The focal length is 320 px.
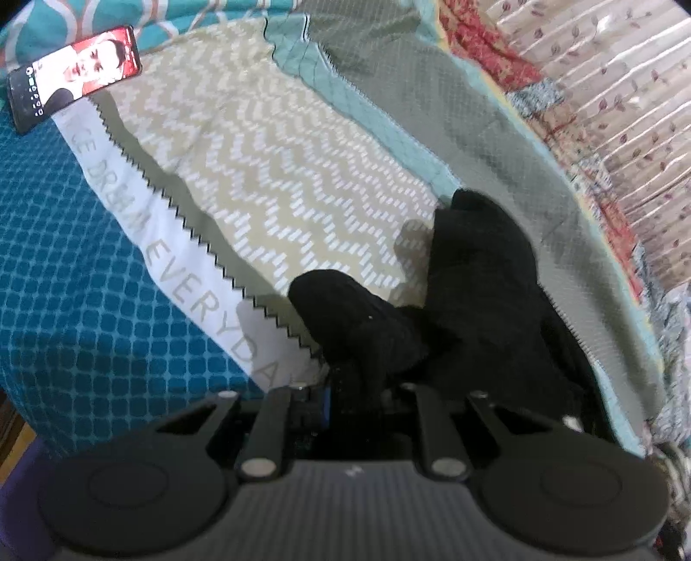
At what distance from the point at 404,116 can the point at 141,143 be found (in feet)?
1.344

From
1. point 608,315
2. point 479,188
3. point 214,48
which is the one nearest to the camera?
point 214,48

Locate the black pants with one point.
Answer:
(480, 281)

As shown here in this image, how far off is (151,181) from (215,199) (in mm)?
54

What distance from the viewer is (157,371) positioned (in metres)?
0.153

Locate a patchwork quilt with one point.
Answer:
(268, 164)

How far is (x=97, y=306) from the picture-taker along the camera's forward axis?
0.141 metres

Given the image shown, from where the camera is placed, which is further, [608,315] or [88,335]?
[608,315]

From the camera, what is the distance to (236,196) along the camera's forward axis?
232 mm

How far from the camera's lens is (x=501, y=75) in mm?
664

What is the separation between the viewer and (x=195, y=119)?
0.804 feet

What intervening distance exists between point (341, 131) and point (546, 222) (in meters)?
0.433

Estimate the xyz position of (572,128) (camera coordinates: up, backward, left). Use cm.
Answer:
(52.6, -73.9, -68.9)

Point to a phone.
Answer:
(73, 78)

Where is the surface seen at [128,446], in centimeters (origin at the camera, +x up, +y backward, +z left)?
(-3.6, -5.7, 5.4)

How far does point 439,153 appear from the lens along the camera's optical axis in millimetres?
471

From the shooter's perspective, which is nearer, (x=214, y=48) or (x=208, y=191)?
(x=208, y=191)

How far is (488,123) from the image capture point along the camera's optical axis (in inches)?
20.27

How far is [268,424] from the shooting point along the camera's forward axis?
0.252 feet

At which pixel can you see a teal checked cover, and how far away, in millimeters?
(77, 281), 140 millimeters

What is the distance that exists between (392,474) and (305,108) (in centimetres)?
40.6
